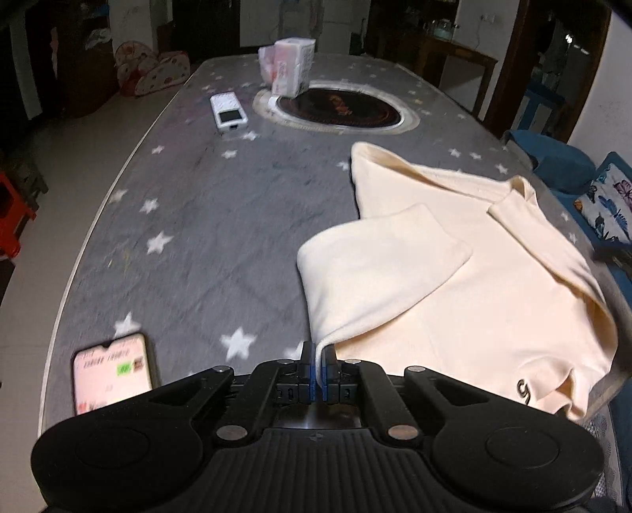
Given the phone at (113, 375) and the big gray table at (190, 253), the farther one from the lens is the big gray table.
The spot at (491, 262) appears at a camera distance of two hundred forty-seven millimetres.
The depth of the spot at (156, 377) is one hundred seventy millimetres.
